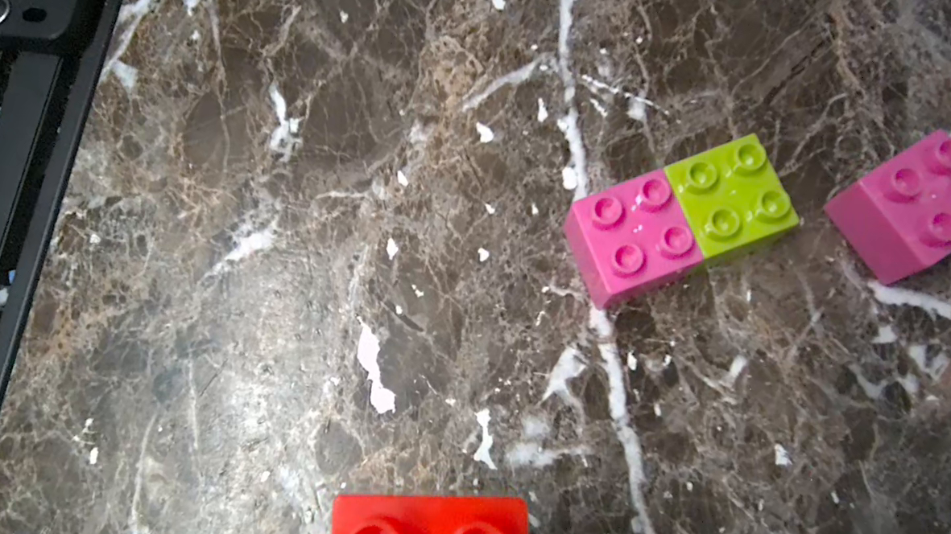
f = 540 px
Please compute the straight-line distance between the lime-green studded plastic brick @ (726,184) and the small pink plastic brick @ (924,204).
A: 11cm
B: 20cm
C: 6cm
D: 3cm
C: 6cm
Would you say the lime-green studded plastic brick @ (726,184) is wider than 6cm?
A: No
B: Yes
A: No
